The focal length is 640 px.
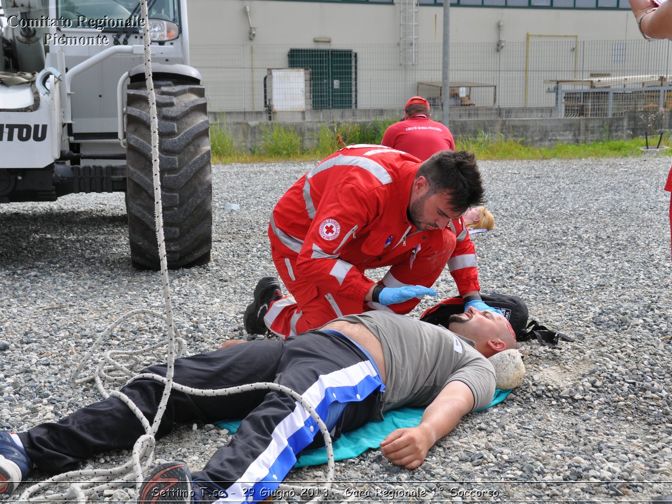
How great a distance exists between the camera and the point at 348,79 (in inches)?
666

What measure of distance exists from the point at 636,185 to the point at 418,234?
700 cm

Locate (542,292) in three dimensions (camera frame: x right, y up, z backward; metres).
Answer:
(1.33, -0.26, -4.17)

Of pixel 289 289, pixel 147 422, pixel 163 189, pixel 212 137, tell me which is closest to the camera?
pixel 147 422

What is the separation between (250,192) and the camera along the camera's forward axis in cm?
860

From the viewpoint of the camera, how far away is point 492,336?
285 cm

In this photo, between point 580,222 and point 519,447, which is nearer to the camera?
point 519,447

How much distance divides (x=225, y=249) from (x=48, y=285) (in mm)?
1552

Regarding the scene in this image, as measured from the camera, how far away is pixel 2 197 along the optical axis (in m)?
4.10

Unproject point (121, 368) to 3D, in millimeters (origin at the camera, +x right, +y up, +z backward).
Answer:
(-903, -490, -2685)

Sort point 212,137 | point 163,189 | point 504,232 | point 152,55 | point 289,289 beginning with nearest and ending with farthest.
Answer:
point 289,289 < point 163,189 < point 152,55 < point 504,232 < point 212,137

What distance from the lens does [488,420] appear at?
2.45 metres

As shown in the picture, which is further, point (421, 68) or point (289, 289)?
point (421, 68)

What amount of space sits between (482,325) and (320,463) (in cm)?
109

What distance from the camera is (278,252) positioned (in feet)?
10.8

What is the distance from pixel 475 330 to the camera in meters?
2.85

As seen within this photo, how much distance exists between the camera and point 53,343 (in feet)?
10.3

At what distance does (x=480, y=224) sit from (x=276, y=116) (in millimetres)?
8749

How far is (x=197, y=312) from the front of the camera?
12.2ft

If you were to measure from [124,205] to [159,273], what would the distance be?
12.5 ft

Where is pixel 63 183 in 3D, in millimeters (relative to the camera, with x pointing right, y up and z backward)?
(-1852, 467, -4334)

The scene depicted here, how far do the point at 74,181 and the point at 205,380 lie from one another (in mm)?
2683

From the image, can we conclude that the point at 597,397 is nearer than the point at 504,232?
Yes
